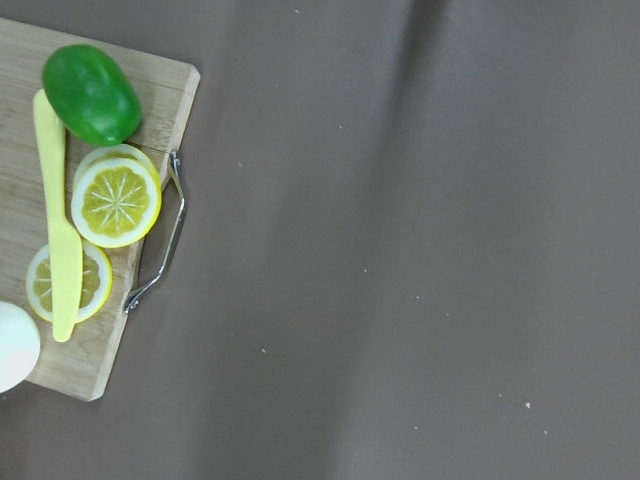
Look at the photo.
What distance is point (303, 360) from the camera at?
30.1 centimeters
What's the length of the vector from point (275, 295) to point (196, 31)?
19.2 centimeters
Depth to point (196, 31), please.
32.5 centimeters
